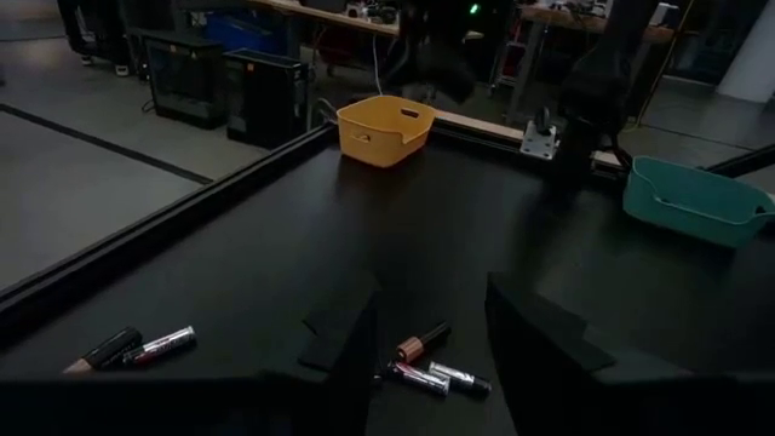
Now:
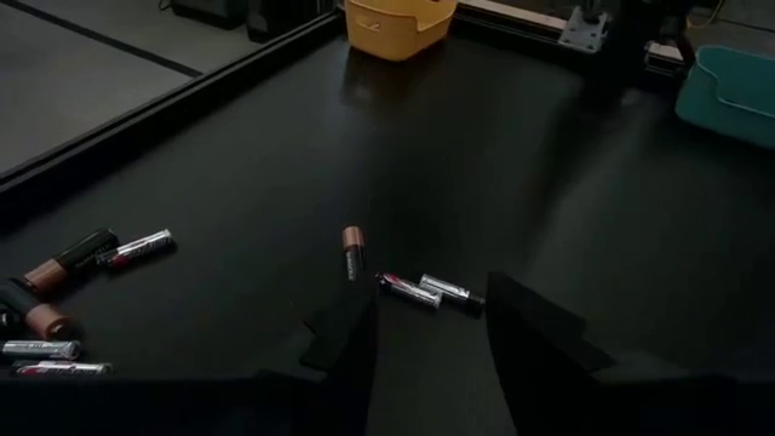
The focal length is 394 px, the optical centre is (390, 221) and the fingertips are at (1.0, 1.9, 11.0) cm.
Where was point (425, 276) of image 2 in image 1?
[433, 364]
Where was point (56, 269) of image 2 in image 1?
[86, 367]
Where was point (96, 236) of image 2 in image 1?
[123, 335]
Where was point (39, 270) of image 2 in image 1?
[70, 370]
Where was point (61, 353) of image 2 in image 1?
out of view
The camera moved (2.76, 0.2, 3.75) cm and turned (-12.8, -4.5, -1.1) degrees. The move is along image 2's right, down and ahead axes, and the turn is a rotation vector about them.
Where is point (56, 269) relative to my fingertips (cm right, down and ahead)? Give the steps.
In image 1: (86, 367)
Lens distortion: small
Corrected for the turn = (86, 367) rotated by (12.8, 4.5, 1.1) degrees = (145, 263)
Disparity in x = 145 - 56 = 89 px
Pixels from centre = 145 - 390 = -245 px
Depth = (focal length * move right - pixels from centre * move ahead) / disparity = (394 * 2.76 - (-245) * 3.75) / 89 = (1087.44 - (-918.75)) / 89 = 2006.19 / 89 = 22.5 cm
Right of the camera ≈ -19.3 cm
Down from the camera ≈ 2.8 cm
From the fingertips = (right, down, depth) - fingertips = (-19.3, 2.8, 22.5) - (1.0, 1.9, 11.0) = (-20.3, 0.9, 11.5) cm
Between the fingers? no
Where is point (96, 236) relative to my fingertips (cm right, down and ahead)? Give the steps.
In image 1: (123, 335)
Lens distortion: small
Corrected for the turn = (123, 335) rotated by (12.8, 4.5, 1.1) degrees = (173, 236)
Disparity in x = 173 - 96 = 77 px
Pixels from centre = 173 - 390 = -217 px
Depth = (focal length * move right - pixels from centre * move ahead) / disparity = (394 * 2.76 - (-217) * 3.75) / 77 = (1087.44 - (-813.75)) / 77 = 1901.19 / 77 = 24.7 cm
Right of the camera ≈ -18.7 cm
Down from the camera ≈ 1.0 cm
From the fingertips = (right, down, depth) - fingertips = (-18.7, 1.0, 24.7) - (1.0, 1.9, 11.0) = (-19.7, -0.9, 13.7) cm
Between the fingers? no
